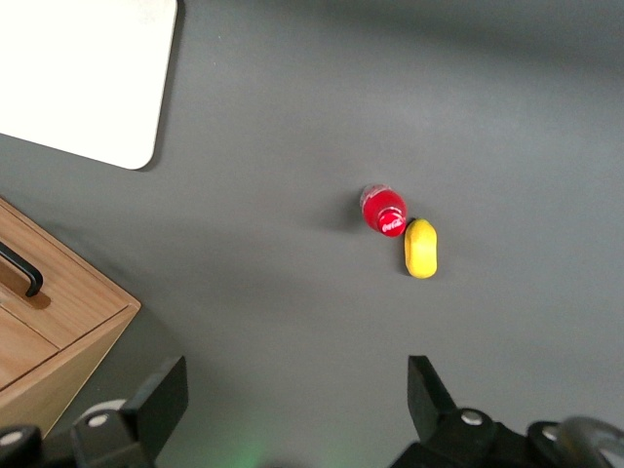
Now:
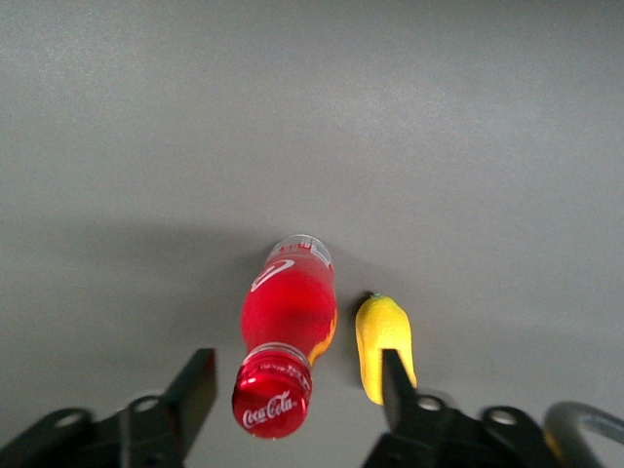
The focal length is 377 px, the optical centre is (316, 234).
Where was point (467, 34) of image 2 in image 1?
[481, 79]
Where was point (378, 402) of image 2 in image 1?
[415, 271]
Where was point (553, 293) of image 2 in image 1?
[518, 227]
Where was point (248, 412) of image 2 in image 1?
[384, 224]
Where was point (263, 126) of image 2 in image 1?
[366, 121]
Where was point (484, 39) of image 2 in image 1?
[490, 82]
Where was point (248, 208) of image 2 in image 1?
[352, 165]
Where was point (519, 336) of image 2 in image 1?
[497, 251]
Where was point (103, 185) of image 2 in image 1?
[275, 147]
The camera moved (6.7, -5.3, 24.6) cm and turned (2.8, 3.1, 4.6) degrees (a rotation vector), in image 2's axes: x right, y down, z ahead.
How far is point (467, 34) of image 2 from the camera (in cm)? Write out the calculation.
Same point in image 1: (481, 79)
Lens distortion: small
Without the rotation = (481, 79) rotated by (-2.8, -3.1, -4.6) degrees = (443, 92)
Disparity in y = 92 - 34 = 58 px
Pixels from centre = 92 - 234 = -142 px
Depth = (focal length × move down - pixels from centre × move ahead) / disparity = (377 × (-5.3) - (-142) × 24.6) / 58 = (-1998.1 - (-3493.2)) / 58 = 1495.1 / 58 = 25.8 cm
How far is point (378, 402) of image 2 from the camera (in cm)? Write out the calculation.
Same point in image 1: (415, 271)
Lens distortion: small
Without the rotation = (415, 271) rotated by (-2.8, -3.1, -4.6) degrees = (397, 282)
Disparity in y = 282 - 402 = -120 px
Pixels from centre = 282 - 234 = 48 px
Depth = (focal length × move down - pixels from centre × move ahead) / disparity = (377 × (-5.3) - 48 × 24.6) / (-120) = (-1998.1 - 1180.8) / (-120) = -3178.9 / (-120) = 26.5 cm
